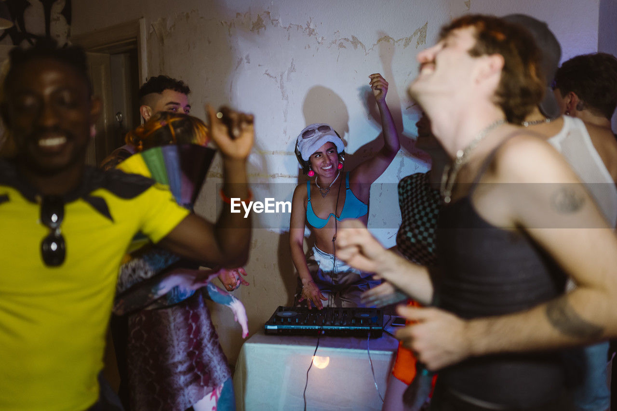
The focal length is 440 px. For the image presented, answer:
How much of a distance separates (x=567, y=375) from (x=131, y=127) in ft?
17.3

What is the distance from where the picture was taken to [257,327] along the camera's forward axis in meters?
3.98

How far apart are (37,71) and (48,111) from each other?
116mm

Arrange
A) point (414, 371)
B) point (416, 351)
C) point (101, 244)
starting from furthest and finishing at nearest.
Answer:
point (414, 371) → point (101, 244) → point (416, 351)

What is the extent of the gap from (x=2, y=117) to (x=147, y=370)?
1.06 meters

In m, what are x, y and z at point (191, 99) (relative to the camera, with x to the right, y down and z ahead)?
(-1.06, -0.95, 3.99)

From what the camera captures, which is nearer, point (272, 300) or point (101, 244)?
point (101, 244)

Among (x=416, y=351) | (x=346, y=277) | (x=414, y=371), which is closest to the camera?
(x=416, y=351)

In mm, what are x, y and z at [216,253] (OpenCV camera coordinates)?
(-272, 141, 1311)

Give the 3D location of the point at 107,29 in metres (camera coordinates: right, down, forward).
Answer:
(-1.95, -1.71, 4.29)

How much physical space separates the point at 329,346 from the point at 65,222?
127 cm

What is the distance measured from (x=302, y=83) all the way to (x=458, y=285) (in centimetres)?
285

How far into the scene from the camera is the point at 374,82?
295 cm

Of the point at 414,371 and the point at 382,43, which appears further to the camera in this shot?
the point at 382,43

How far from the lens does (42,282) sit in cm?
111

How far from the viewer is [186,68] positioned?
3963 mm

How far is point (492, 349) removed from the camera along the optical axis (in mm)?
906

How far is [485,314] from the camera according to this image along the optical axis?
3.18ft

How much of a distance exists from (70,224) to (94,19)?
4066 mm

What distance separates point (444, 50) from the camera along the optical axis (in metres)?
1.08

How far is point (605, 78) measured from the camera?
203cm

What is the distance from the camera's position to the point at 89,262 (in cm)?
117

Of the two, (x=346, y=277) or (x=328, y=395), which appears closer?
(x=328, y=395)
